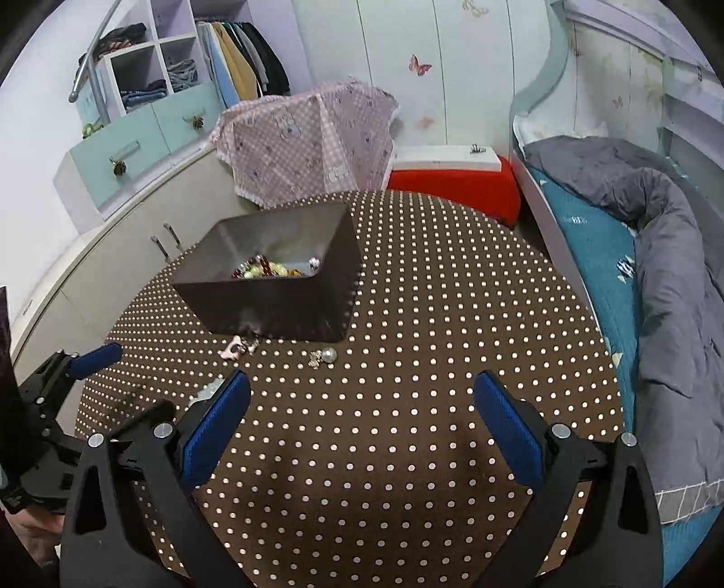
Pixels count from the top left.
How far is it from the spot at pixel (529, 110) over to the spot at pixel (235, 169) (cm)? Just the number.

147.7

I need the actual distance from the spot at pixel (363, 479) to the spot at pixel (336, 89), not the on-screen one. Measure in cm. Just the number.

112.5

How far off is the spot at pixel (231, 86) from whoever took this picture (cm)? Just the number.

87.4

So how far away from us is the spot at pixel (569, 418) in this picture (cm)? Just the number.

12.7

how far past the spot at pixel (363, 479) is the spot at pixel (235, 169), depth-wise
Measure in cm. Just the number.

83.0

From the camera, how far is the spot at pixel (353, 353) (cm)? Just the number.

19.7

Farther one, the spot at pixel (336, 89) or the spot at pixel (529, 110)?

spot at pixel (529, 110)

